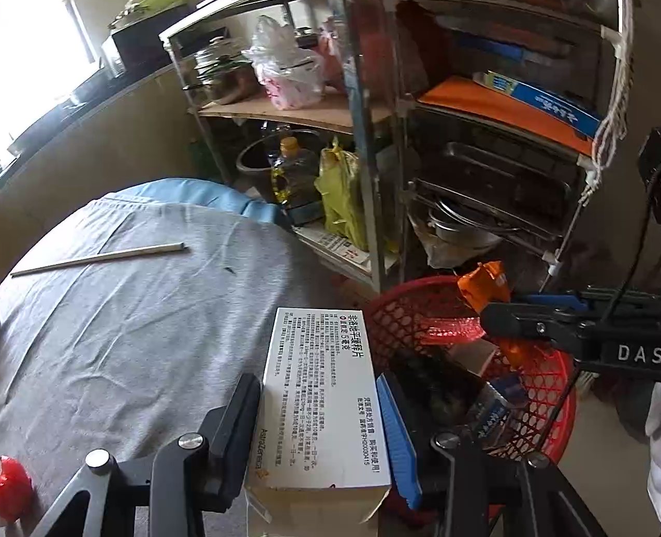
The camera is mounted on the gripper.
Q1. Let me know the depth of the spot at pixel [96, 262].
A. 14.8 inches
B. 9.6 inches
A1. A

Q2. How do the spot at pixel [142, 469] and the spot at pixel [250, 285] compare, which is closer to the camera?
A. the spot at pixel [142, 469]
B. the spot at pixel [250, 285]
A2. A

Q3. Of the two, the spot at pixel [464, 208] and the spot at pixel [514, 486], which one is farther back?
A. the spot at pixel [464, 208]
B. the spot at pixel [514, 486]
A3. A

